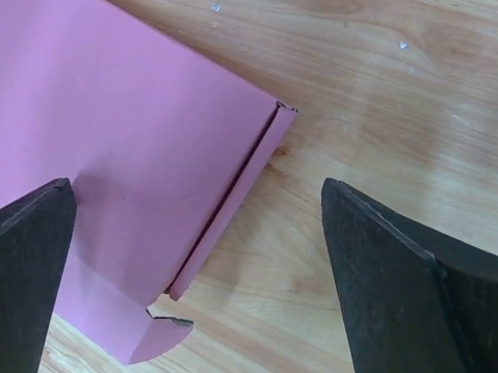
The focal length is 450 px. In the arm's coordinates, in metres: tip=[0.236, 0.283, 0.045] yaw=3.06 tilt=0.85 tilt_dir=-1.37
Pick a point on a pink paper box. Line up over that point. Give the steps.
Pink paper box: at (64, 95)
Spot straight below the gripper: (179, 193)
Gap right in the image ~ -0.041 m
Gap up in the image ~ 0.034 m
Image right, in the arm's axes = (cos(yaw), sin(yaw)) = (cos(3.06), sin(3.06)) = (-0.997, 0.082)
Image up, in the arm's axes = (-sin(yaw), cos(yaw)) = (-0.082, -0.997)
Move = gap right * image right + gap up * image up = -0.041 * (-0.997, 0.082) + 0.034 * (-0.082, -0.997) = (0.038, -0.037) m
Goal = tip + move = (0.236, 0.283) + (0.038, -0.037) = (0.274, 0.246) m
Length of the move = sqrt(0.038**2 + (-0.037)**2) = 0.053 m
Lined up already (within 0.02 m)? 0.053 >= 0.02, so no
